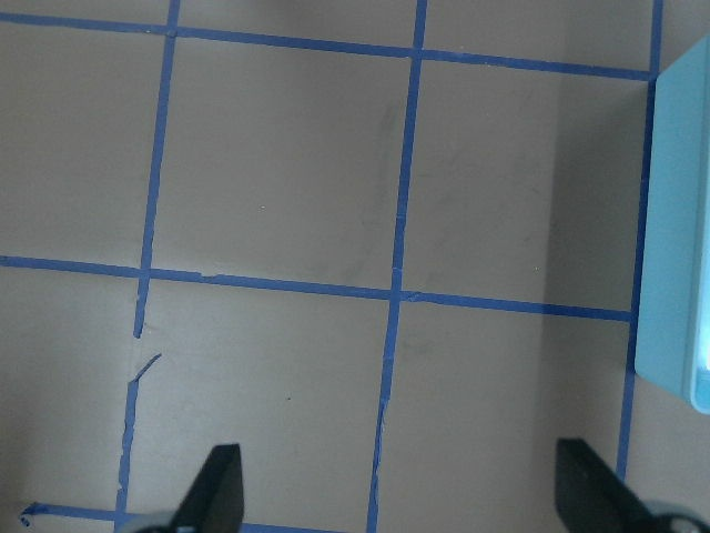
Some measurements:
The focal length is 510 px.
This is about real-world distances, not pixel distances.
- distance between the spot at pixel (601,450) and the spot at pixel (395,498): 209 millimeters.
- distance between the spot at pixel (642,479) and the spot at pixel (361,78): 485 millimeters.
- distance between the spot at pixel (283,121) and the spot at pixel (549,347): 345 millimeters.
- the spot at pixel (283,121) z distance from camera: 506 millimeters.
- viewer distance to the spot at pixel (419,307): 506 millimeters.
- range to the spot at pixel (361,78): 508 millimeters.
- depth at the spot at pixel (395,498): 503 millimeters.
